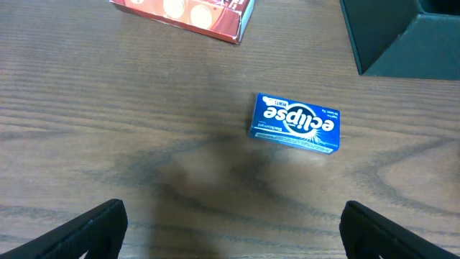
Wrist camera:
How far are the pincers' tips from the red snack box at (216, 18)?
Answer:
Looks like 19.4 centimeters.
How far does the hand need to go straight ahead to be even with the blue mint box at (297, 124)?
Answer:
Close to 11.0 centimeters.
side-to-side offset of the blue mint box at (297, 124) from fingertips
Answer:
Something like 5.7 centimeters to the right.
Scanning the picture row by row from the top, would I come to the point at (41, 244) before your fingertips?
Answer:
No.
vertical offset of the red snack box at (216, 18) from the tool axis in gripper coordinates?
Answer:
It's 7.0 centimeters up in the gripper's frame.
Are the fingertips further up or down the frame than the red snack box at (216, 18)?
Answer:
In the frame, the fingertips appear further down.
